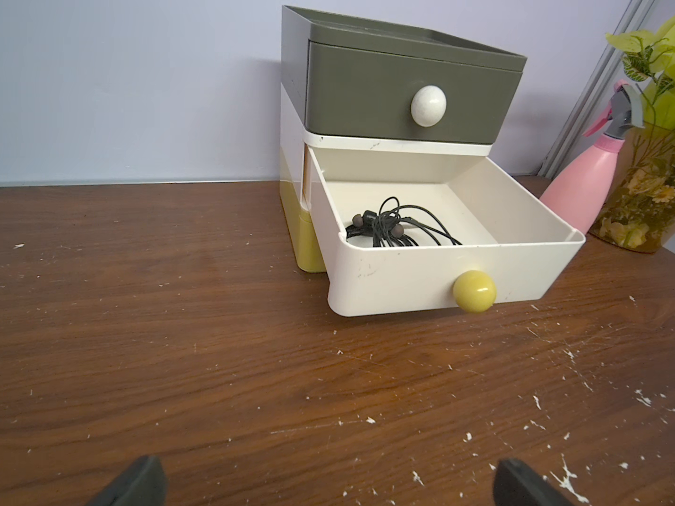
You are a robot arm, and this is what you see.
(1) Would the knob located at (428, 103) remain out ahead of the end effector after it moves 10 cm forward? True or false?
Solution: true
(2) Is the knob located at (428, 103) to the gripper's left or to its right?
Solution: right
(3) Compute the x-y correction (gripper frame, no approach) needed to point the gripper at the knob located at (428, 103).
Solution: right by 7.7 cm, up by 9.4 cm
